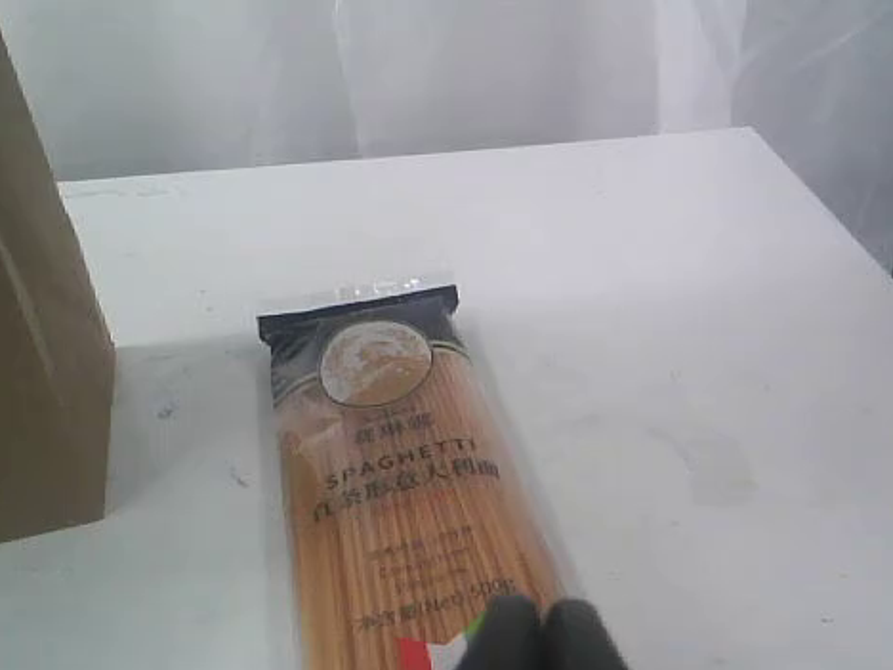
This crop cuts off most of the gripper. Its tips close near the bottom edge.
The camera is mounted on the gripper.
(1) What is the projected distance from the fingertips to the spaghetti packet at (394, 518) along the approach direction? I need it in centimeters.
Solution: 20.2 cm.
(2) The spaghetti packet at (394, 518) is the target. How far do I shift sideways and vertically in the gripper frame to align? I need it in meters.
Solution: It's 0.051 m to the left and 0.079 m down.
